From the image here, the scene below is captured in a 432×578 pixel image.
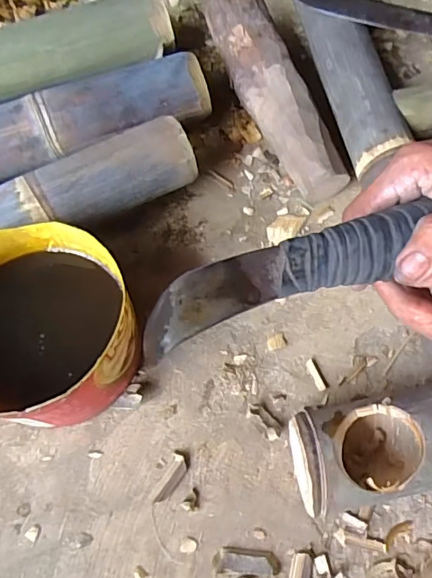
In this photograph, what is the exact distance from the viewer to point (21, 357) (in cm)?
47.7

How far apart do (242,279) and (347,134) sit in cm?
32.7

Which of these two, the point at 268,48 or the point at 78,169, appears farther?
the point at 268,48

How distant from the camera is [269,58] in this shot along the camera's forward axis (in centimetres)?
52.6

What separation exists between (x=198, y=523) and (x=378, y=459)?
163 millimetres

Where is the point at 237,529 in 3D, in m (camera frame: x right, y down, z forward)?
(0.018, 0.199, 0.428)

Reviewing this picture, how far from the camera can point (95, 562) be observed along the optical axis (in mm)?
420

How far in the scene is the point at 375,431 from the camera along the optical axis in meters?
0.441

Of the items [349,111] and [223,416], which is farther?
[349,111]

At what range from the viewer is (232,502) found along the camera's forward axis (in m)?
0.437

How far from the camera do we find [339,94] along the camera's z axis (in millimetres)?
523

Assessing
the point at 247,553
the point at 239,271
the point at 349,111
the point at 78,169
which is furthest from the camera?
the point at 349,111

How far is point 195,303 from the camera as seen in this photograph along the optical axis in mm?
250

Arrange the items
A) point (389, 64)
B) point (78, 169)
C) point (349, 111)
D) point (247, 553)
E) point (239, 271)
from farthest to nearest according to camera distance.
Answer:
point (389, 64) → point (349, 111) → point (78, 169) → point (247, 553) → point (239, 271)

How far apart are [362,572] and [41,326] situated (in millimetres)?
353

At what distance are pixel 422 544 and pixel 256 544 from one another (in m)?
0.138

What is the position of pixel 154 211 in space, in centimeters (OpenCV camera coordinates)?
(-6.2, -7.9, 54.1)

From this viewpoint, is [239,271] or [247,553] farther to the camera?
[247,553]

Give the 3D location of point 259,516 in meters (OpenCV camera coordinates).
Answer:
(0.037, 0.191, 0.433)

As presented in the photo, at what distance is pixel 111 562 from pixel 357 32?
546 millimetres

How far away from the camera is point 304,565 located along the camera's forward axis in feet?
1.351

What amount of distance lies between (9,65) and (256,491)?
1.532ft

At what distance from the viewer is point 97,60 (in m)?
0.555
